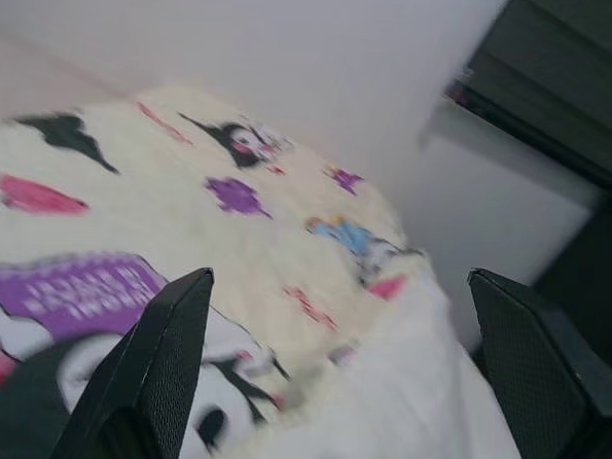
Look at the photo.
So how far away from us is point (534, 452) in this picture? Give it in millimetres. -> 82
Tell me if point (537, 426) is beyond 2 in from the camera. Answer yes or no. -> yes
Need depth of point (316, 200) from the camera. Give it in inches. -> 30.9
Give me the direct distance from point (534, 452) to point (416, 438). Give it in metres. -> 0.227
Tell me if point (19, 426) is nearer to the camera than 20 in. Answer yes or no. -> yes
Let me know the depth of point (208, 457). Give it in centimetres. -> 20.8
